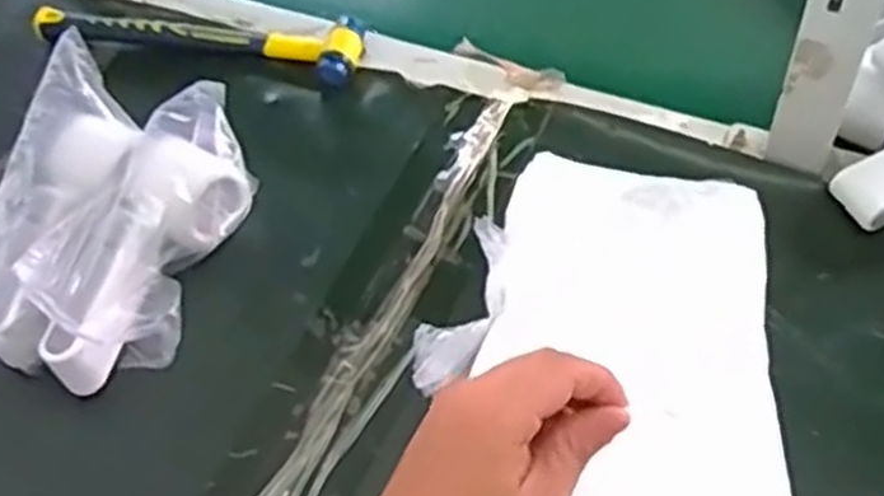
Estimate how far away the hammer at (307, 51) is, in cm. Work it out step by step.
Edge pixels: (34, 32), (365, 51)
Physical size across the line of sight: about 24.5 cm
Size in pixels = sqrt((365 - 34)^2 + (51 - 32)^2) = 332 px
Focal length: about 950 px
Depth = focal length * physical size / size in pixels = 950 * 24.5 / 332 = 70.1 cm
